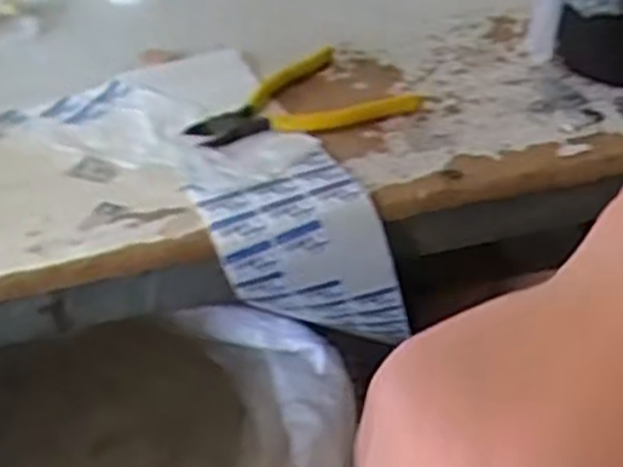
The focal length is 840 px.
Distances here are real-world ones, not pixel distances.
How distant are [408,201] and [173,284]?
0.539 ft

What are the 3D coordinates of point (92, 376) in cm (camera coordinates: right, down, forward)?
(-20.6, 13.5, 79.2)

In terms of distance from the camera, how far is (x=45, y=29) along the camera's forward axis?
84.3 centimetres

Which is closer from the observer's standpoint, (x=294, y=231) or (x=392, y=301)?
(x=294, y=231)

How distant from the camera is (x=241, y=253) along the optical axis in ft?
1.768

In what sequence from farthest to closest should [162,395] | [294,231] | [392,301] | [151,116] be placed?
[162,395] > [151,116] > [392,301] > [294,231]

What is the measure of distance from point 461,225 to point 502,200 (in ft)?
0.109

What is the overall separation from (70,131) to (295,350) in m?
0.249

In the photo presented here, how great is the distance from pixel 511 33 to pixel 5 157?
17.47 inches

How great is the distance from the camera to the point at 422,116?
25.24 inches

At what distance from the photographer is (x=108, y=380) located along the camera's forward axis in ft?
2.603

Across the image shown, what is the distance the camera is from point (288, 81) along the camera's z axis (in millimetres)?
695

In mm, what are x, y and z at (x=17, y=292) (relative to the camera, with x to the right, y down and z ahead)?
(-180, 36, 517)

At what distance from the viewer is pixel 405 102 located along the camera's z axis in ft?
2.118

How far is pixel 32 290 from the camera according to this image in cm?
52.0

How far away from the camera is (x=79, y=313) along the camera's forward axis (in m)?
0.542

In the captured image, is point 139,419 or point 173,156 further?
point 139,419

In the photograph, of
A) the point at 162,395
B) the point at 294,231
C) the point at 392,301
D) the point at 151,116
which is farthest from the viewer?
the point at 162,395

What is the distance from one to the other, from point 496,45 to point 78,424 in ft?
1.708

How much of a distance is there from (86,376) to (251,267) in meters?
0.321

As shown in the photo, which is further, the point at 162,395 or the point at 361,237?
the point at 162,395

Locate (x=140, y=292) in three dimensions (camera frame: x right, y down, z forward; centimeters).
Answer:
(-11.0, 3.8, 54.3)

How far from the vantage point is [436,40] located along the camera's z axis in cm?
75.9
